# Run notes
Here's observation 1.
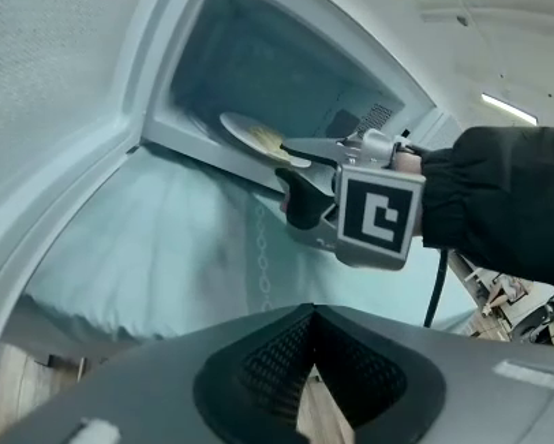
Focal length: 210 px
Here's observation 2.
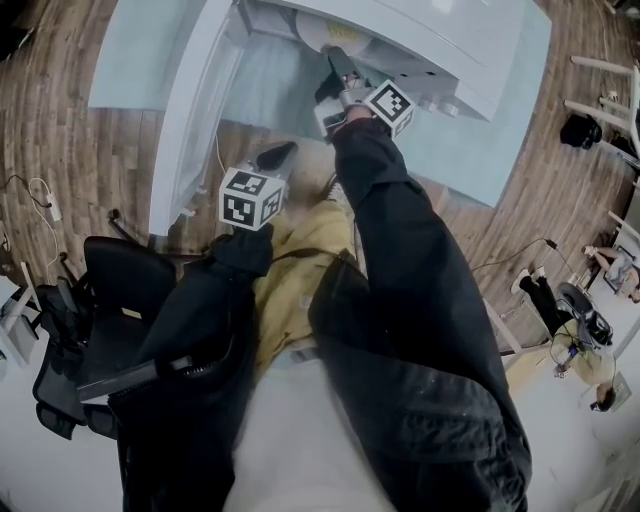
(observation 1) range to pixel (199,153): 0.25m
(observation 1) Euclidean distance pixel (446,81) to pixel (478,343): 5.60m
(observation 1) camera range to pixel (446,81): 2.97m
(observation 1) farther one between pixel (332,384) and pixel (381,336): Pixel (332,384)
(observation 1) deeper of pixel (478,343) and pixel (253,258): Pixel (253,258)
